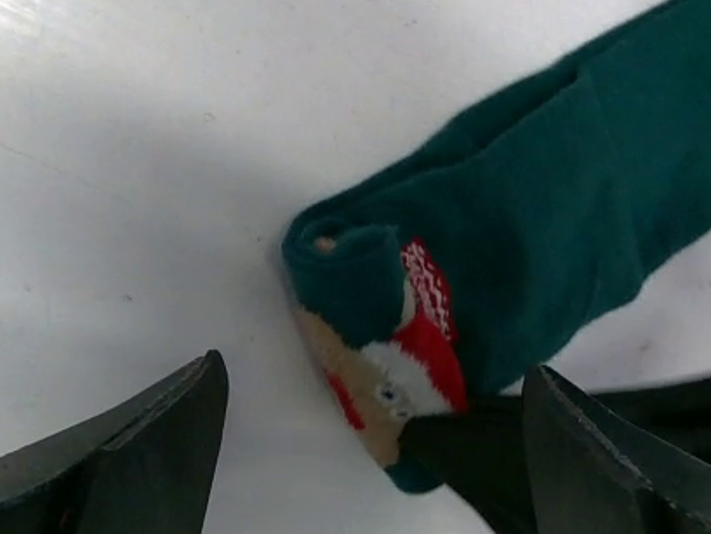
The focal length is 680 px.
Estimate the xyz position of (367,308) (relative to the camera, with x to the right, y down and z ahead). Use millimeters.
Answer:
(3, 10, 164)

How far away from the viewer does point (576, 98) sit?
0.211m

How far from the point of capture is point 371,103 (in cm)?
18.9

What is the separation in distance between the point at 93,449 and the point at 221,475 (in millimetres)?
107

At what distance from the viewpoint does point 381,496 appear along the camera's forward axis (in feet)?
0.722

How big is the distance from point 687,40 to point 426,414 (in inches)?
6.20

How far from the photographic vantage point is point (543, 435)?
0.127m

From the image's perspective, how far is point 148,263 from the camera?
173 mm

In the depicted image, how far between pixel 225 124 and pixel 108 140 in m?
0.028

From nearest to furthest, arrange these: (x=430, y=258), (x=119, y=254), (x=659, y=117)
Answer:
(x=119, y=254), (x=430, y=258), (x=659, y=117)

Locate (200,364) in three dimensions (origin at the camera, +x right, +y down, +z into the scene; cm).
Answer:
(-3.1, 2.0, 13.8)

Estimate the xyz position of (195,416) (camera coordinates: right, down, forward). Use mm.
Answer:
(-30, 28, 128)

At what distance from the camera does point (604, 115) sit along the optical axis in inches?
8.61

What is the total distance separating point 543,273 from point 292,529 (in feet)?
0.368

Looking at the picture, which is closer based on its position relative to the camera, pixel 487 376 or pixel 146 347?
pixel 146 347

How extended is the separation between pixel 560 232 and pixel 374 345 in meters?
0.083

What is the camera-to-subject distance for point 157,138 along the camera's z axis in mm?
167

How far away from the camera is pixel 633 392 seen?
18.1 cm

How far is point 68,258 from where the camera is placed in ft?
0.540

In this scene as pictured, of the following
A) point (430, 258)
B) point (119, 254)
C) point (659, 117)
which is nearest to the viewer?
point (119, 254)

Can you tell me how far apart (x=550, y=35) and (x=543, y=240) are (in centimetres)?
6.3

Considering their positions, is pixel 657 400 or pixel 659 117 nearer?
pixel 657 400

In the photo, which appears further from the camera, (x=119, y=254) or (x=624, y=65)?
(x=624, y=65)
